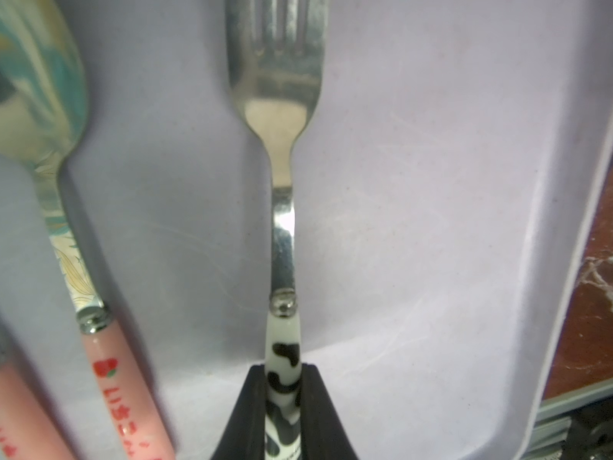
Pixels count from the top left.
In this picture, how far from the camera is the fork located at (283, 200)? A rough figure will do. 77 millimetres.
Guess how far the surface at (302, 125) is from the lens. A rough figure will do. 71 millimetres.
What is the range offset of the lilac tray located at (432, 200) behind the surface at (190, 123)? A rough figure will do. 26 millimetres.
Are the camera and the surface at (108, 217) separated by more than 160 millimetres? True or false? False.
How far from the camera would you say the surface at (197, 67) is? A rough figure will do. 64 millimetres.
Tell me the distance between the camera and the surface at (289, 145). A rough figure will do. 72 millimetres.
